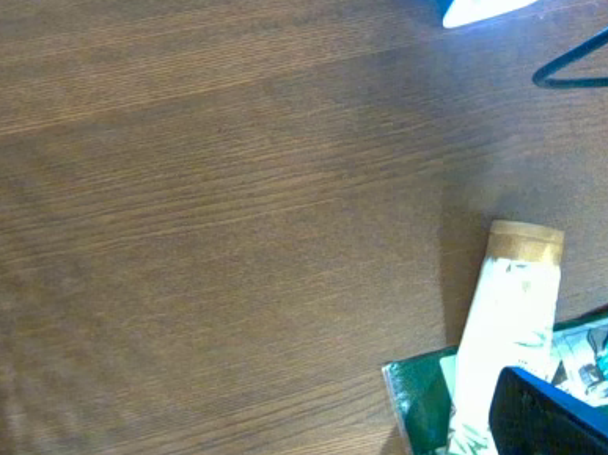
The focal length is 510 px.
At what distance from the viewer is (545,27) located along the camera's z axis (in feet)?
1.42

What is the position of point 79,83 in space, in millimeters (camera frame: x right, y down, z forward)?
(-174, -112, 376)

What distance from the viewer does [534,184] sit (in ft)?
1.39

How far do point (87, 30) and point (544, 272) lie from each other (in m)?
0.38

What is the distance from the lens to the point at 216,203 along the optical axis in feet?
1.27

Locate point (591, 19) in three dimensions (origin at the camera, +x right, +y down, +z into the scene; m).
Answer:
(0.232, -0.169, 0.438)

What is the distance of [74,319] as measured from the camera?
0.37 metres

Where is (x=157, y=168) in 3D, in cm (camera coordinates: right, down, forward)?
(-11.3, -4.5, 38.2)

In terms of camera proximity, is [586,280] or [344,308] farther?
[586,280]

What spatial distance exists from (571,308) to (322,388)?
0.670 feet

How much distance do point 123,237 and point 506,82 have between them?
326mm

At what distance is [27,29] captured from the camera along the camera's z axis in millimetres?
372

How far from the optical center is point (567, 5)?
436 mm

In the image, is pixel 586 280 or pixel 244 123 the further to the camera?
pixel 586 280

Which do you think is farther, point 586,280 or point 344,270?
point 586,280

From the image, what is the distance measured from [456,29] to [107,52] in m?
0.28

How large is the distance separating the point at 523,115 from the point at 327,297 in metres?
0.21

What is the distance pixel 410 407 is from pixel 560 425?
1.112 feet

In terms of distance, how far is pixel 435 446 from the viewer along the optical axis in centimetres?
40.2

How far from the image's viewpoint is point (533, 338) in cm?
37.9

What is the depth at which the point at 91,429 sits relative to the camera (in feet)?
1.20
